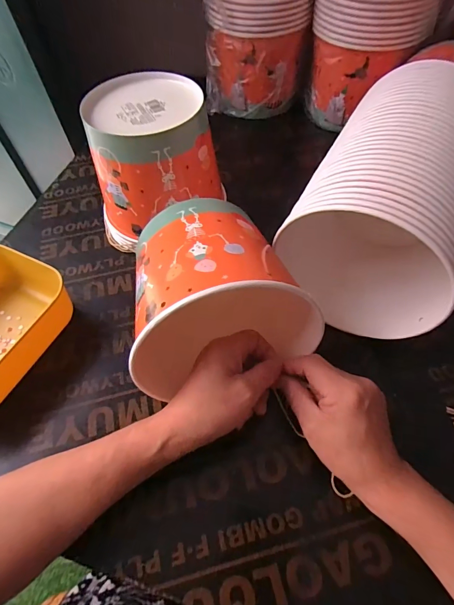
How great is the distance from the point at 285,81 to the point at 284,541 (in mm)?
655

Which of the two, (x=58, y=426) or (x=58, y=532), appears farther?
(x=58, y=426)

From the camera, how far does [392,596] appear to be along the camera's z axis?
0.264m

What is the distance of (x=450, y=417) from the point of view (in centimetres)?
33.0

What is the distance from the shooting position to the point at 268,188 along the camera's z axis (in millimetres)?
525

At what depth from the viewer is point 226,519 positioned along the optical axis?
0.295 m

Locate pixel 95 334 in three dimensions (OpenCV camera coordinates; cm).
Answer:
(-15.2, 3.7, 39.7)

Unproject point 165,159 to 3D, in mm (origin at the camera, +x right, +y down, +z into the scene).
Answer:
(-63, -147, 354)

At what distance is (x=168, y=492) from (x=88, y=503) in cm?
7.3

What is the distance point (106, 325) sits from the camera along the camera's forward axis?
401mm

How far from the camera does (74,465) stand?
10.28 inches

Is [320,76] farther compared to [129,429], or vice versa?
[320,76]

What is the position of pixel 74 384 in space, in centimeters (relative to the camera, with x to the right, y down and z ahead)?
(-16.2, 8.7, 36.8)

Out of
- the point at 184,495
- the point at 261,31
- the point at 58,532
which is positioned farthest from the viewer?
the point at 261,31

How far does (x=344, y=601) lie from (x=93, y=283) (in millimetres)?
403

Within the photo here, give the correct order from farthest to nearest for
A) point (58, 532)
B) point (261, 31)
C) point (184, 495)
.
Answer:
point (261, 31) → point (184, 495) → point (58, 532)

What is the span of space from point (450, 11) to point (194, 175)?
0.422m

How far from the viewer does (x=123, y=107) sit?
0.381 m

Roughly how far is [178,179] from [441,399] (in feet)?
1.163

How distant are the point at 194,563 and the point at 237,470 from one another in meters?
0.078

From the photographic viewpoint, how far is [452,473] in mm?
308

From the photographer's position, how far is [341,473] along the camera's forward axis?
0.266 meters
